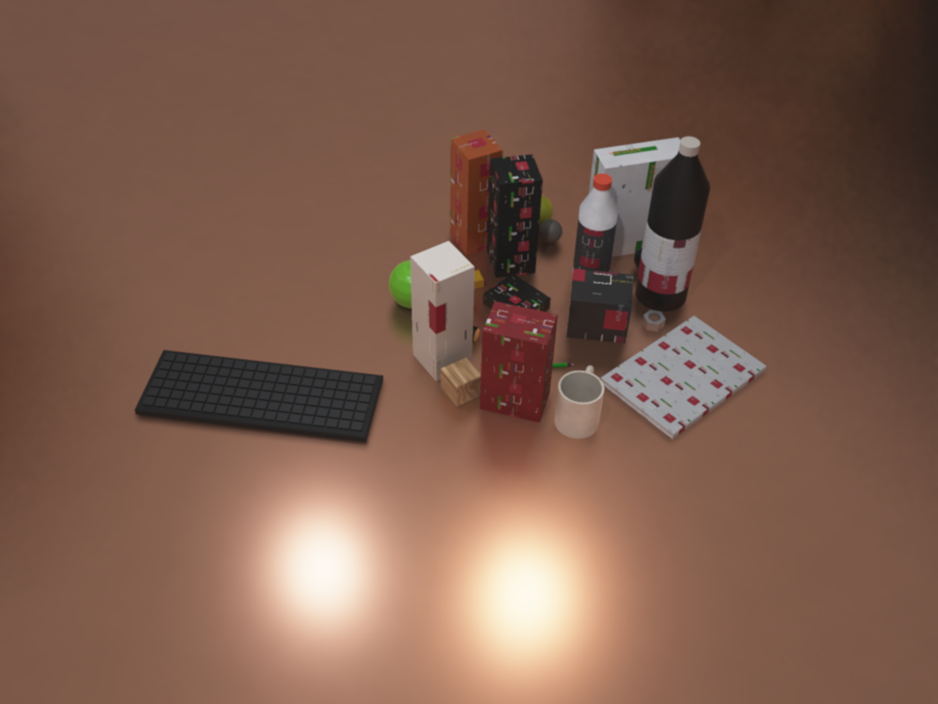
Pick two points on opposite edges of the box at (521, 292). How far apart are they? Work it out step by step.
Real size ≈ 9.6 cm
Edge pixels: (486, 291), (543, 293)
Size in the image = √((543 − 486)² + (293 − 291)²) = 57 px
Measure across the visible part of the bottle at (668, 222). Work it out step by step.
Real size ≈ 8.6 cm
Edge pixels: (647, 218), (700, 229)
Size in the image = √((700 − 647)² + (229 − 218)²) = 54 px
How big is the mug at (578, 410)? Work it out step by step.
Real size ≈ 10.2 cm
Edge pixels: (575, 438), (583, 370)
Size in the image = √((583 − 575)² + (438 − 370)²) = 68 px
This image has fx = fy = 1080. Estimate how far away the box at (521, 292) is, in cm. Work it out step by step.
Distance from the camera = focal length × real size / size in the image = 1080 × 9.6 / 57 = 181.9 cm
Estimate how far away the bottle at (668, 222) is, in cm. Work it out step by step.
Distance from the camera = focal length × real size / size in the image = 1080 × 8.6 / 54 = 172.0 cm
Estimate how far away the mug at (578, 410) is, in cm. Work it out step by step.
Distance from the camera = focal length × real size / size in the image = 1080 × 10.2 / 68 = 162.0 cm
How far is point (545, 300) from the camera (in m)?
1.807
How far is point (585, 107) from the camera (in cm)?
226.8
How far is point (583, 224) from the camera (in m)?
1.796
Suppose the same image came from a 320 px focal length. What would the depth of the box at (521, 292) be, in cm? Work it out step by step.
Distance from the camera = focal length × real size / size in the image = 320 × 9.6 / 57 = 53.9 cm
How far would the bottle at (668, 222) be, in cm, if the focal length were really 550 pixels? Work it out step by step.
Distance from the camera = focal length × real size / size in the image = 550 × 8.6 / 54 = 87.6 cm
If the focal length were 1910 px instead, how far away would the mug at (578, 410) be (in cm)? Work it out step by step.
Distance from the camera = focal length × real size / size in the image = 1910 × 10.2 / 68 = 286.5 cm
